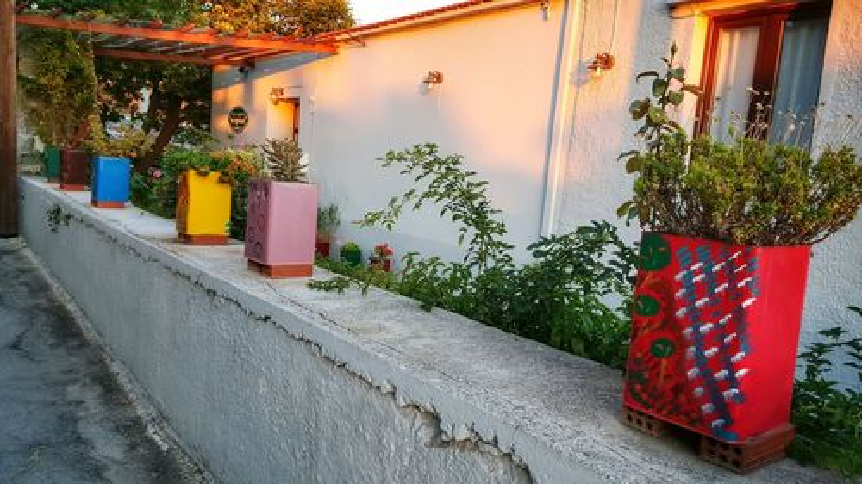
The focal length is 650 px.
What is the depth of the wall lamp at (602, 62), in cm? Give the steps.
Endpoints: (586, 64), (615, 64)
Real size: about 24.1 cm
Size in the image = 615 - 586 = 29 px
Depth = focal length * real size / size in the image = 650 * 24.1 / 29 = 540.2 cm
